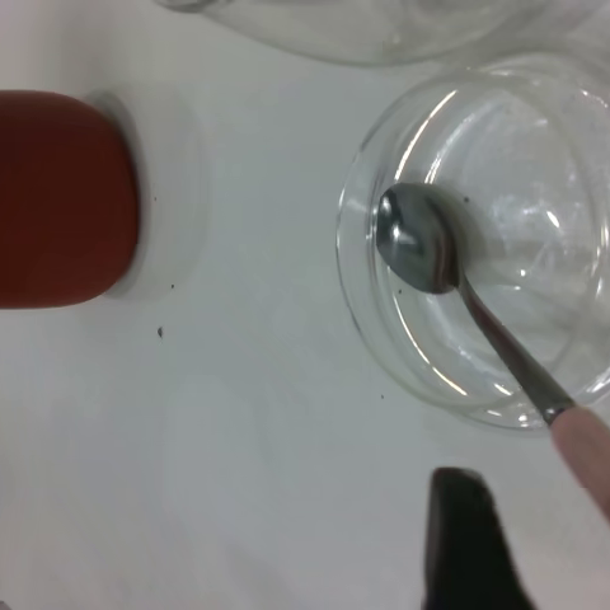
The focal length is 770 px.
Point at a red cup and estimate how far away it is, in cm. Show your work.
Position in the image: (14, 193)
Edges: (15, 92), (15, 306)
Span in pixels = 306 - 92 = 214 px
Actual span ≈ 8.7 cm
Depth = focal length * actual span / span in pixels = 770 * 8.7 / 214 = 31.3 cm
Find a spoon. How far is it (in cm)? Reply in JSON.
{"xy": [421, 242], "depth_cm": 20.7}
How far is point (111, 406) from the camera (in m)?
0.38
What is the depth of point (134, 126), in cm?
32.8
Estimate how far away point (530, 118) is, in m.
0.18
